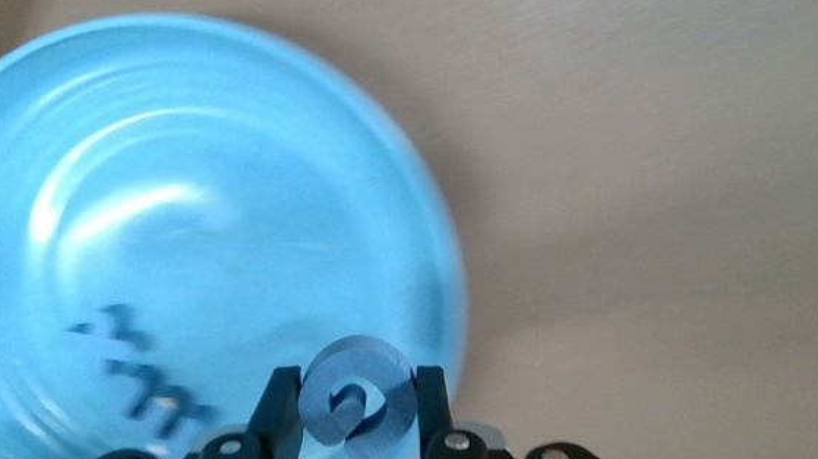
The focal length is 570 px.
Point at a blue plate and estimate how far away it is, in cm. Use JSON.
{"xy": [180, 170], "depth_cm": 20.6}
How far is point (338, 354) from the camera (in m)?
0.146
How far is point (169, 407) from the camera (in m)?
0.216
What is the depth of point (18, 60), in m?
0.181
